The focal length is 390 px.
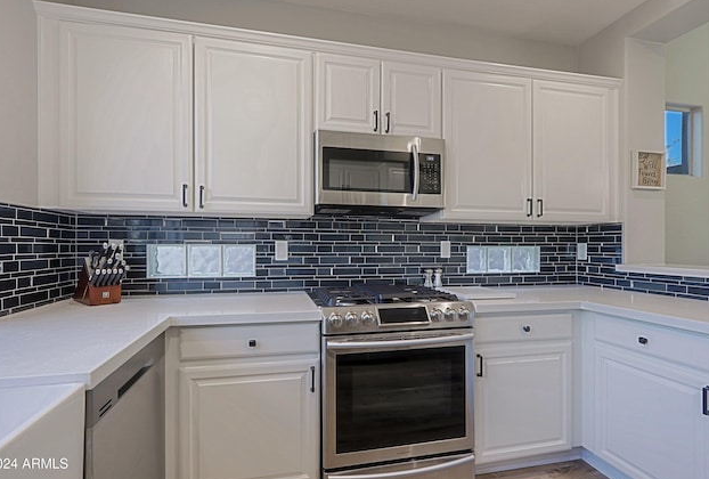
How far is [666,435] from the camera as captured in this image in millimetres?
1631

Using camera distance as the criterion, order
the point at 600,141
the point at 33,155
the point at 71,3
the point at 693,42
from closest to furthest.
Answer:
the point at 33,155, the point at 71,3, the point at 600,141, the point at 693,42

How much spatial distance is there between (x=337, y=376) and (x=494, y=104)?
172 cm

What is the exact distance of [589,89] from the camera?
243cm

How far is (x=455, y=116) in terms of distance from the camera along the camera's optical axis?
2210mm

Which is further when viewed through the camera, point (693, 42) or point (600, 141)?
point (693, 42)

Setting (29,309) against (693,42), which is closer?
(29,309)

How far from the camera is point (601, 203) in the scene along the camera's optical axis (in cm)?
244

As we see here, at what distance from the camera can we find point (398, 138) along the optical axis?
2.07 meters

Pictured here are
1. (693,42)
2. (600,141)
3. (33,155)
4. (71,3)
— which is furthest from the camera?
(693,42)

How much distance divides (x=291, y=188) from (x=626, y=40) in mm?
2283

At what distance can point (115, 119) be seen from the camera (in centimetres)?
178

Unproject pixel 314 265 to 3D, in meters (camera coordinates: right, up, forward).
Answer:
(-0.24, -0.15, 2.32)

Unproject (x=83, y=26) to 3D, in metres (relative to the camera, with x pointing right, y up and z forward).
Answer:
(-1.21, 0.95, 1.74)

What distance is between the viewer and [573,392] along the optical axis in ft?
6.77

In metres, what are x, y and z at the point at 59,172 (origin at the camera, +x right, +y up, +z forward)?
(-1.31, 0.30, 1.73)

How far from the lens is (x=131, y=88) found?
1797 mm

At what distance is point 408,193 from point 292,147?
2.13 ft

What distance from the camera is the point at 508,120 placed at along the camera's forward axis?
7.52 feet

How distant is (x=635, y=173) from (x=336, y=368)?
2.20 meters

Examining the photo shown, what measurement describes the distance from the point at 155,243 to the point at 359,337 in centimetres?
124

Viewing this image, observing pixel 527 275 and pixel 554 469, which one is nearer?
pixel 554 469

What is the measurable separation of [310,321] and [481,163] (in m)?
1.33
